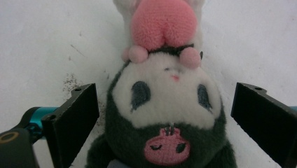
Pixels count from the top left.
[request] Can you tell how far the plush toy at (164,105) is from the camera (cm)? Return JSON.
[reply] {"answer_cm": 5.9}
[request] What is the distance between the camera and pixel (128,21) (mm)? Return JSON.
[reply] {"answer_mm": 76}
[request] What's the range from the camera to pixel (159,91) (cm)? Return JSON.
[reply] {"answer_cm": 6.1}
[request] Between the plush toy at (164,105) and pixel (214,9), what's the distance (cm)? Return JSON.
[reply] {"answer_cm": 10.4}
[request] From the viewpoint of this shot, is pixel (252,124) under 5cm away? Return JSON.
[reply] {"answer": false}
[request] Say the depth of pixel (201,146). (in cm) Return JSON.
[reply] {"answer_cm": 6.1}
